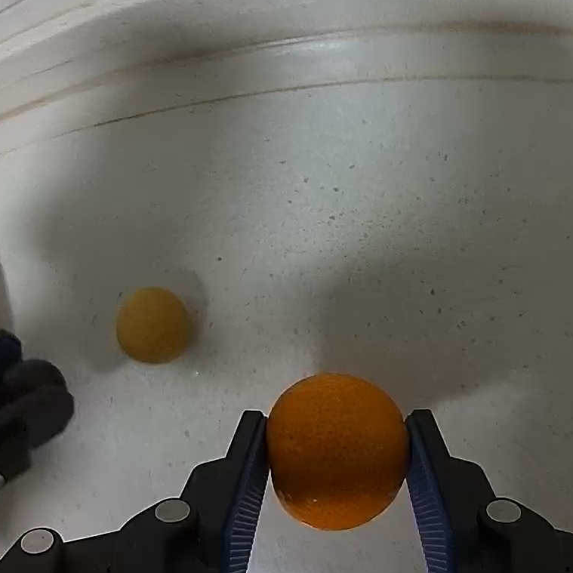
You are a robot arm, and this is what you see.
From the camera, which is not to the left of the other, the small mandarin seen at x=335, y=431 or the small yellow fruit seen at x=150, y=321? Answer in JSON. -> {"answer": "the small mandarin"}
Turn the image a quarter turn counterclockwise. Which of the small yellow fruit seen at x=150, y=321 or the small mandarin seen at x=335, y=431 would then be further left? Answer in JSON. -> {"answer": "the small yellow fruit"}
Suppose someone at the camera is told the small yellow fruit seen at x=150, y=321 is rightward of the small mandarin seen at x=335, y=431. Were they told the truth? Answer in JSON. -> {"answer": "no"}
